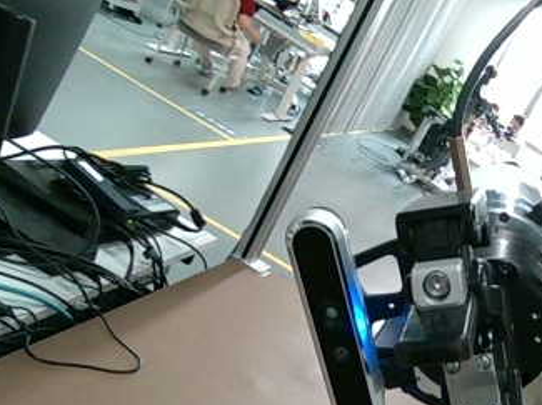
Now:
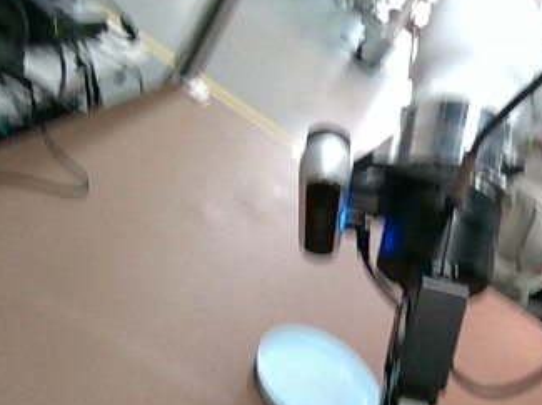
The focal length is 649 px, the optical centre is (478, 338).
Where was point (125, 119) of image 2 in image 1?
[184, 295]
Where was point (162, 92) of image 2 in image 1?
[223, 266]
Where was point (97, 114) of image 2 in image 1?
[157, 293]
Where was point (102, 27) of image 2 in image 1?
[172, 222]
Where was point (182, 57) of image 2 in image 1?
[245, 236]
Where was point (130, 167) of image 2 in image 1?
[184, 343]
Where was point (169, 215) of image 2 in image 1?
[217, 388]
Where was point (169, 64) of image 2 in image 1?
[234, 245]
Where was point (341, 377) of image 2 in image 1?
out of view
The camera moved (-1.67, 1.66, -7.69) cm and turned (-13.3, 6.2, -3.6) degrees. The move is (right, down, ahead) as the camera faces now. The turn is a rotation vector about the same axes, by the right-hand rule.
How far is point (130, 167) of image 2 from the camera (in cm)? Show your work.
Same point in image 1: (184, 343)
Lens distortion: small
Corrected for the turn = (184, 343) rotated by (13.3, -6.2, 3.6) degrees = (89, 163)
Shift in x = 89 - 130 = -41 px
Pixels from centre = 89 - 478 = -389 px
Depth = (focal length * move right - pixels from centre * move ahead) / shift = (649 * (-1.67) - (-389) * (-7.69)) / (-41) = (-1083.83 - 2991.41) / (-41) = -4075.24 / (-41) = 99.4 cm
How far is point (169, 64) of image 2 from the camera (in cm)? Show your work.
Same point in image 1: (234, 245)
Lens distortion: small
Corrected for the turn = (234, 245) rotated by (13.3, -6.2, 3.6) degrees = (142, 54)
Shift in x = 142 - 169 = -27 px
Pixels from centre = 142 - 478 = -336 px
Depth = (focal length * move right - pixels from centre * move ahead) / shift = (649 * (-1.67) - (-336) * (-7.69)) / (-27) = (-1083.83 - 2583.84) / (-27) = -3667.67 / (-27) = 135.8 cm
